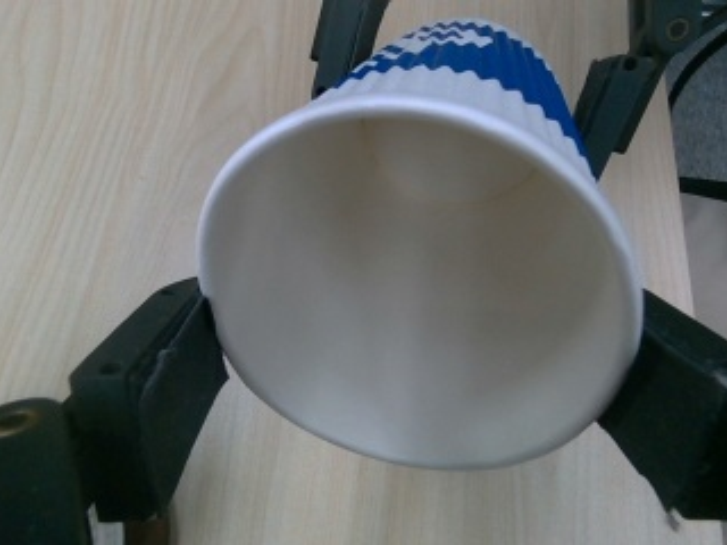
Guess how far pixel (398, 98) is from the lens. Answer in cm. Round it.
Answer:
6 cm
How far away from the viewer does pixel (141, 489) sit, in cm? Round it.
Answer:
7 cm
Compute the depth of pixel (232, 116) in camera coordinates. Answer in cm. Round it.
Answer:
26 cm
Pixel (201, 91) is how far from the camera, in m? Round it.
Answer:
0.27 m
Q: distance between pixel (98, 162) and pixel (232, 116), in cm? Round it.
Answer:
7 cm
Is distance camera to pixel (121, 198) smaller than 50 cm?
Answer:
yes
